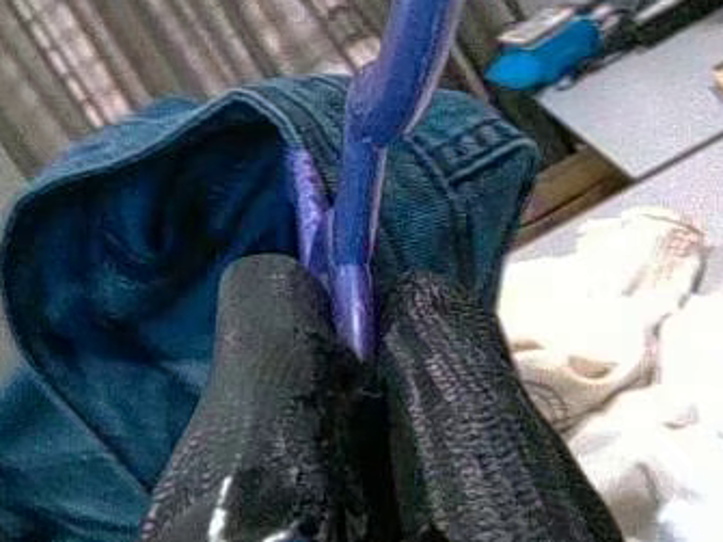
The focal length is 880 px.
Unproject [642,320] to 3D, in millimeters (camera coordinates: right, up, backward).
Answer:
(151, -26, -490)

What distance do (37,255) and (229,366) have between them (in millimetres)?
122

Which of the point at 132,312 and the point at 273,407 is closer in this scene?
the point at 273,407

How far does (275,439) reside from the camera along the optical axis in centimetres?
6.4

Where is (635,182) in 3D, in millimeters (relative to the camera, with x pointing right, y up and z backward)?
(258, 85, -849)

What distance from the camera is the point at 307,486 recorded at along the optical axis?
6.2cm

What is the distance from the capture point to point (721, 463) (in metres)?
0.336

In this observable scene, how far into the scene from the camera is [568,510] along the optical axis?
0.063 meters

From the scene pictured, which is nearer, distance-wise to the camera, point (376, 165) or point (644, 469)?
point (376, 165)

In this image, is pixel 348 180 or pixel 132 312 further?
pixel 132 312

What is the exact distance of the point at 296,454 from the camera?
6.4cm

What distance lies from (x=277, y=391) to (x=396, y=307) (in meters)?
0.019

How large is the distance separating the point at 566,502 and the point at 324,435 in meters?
0.018

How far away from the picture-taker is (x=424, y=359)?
0.244 ft

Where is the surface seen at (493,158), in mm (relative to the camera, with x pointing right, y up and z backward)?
(25, 22, -168)

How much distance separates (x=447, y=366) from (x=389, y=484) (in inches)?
0.42

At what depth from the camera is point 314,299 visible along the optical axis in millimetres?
85

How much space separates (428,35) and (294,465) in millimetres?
34

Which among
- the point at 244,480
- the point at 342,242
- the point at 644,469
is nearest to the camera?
the point at 244,480

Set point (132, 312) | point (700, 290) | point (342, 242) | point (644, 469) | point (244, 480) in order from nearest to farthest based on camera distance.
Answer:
point (244, 480) → point (342, 242) → point (132, 312) → point (644, 469) → point (700, 290)

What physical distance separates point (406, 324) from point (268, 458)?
0.022 m

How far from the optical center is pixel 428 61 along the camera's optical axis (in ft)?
0.227

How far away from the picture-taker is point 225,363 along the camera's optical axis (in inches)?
2.92
